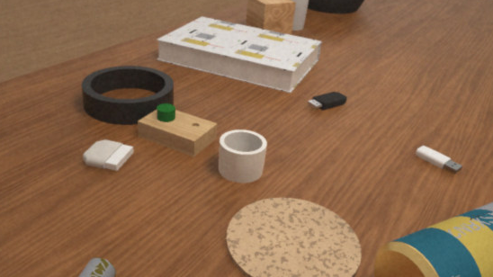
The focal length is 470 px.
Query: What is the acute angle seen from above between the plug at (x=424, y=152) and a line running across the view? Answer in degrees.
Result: 48
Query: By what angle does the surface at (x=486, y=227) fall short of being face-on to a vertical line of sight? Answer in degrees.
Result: 3
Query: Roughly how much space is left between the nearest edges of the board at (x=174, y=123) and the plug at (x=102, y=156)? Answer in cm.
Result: 2.6
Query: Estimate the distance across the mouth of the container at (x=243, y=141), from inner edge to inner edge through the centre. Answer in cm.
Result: 3.3
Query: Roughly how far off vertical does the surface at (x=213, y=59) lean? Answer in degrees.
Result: 0
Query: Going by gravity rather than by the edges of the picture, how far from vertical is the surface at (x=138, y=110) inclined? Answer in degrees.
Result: 0
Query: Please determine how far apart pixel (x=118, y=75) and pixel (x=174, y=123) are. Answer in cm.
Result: 12.5
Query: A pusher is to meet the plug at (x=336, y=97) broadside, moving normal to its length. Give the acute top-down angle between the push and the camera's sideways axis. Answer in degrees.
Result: 52
